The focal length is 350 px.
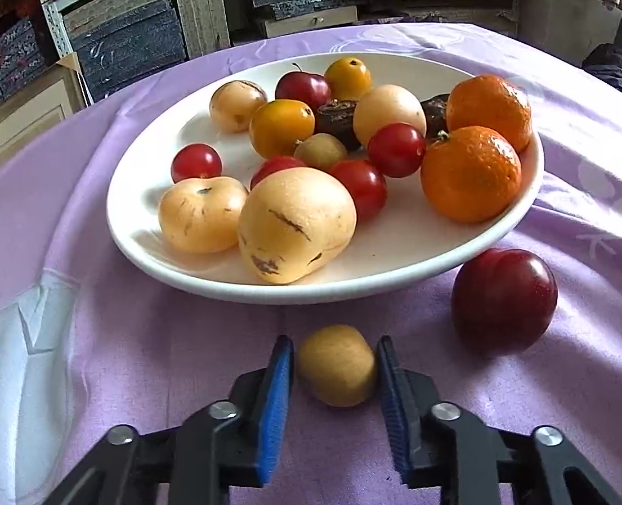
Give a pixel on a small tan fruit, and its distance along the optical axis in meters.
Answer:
(337, 365), 0.103 meters

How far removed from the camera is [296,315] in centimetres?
14.4

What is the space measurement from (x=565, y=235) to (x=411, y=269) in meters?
0.110

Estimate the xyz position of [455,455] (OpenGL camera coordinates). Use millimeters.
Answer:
(30, -43, -59)

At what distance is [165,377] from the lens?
13.3 centimetres

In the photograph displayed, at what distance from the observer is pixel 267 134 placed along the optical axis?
0.614 ft

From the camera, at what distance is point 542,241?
149mm

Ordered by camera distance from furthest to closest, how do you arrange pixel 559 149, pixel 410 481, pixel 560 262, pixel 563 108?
pixel 563 108, pixel 559 149, pixel 560 262, pixel 410 481

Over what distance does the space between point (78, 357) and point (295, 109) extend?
18.0 centimetres

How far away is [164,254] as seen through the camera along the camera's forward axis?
0.487 feet

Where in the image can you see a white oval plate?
(154, 264)

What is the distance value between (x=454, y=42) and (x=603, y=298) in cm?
42.5

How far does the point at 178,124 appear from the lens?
23.6 centimetres

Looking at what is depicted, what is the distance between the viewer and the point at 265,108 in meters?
0.188

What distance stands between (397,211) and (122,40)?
1253 mm

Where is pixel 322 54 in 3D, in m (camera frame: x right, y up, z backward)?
(0.007, 0.175, -0.270)

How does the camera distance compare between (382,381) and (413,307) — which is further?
(413,307)

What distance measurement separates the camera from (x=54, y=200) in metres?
0.264

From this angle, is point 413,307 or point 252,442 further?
point 413,307

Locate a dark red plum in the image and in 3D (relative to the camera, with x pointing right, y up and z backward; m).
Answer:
(504, 301), at (0.063, -0.016, -0.099)
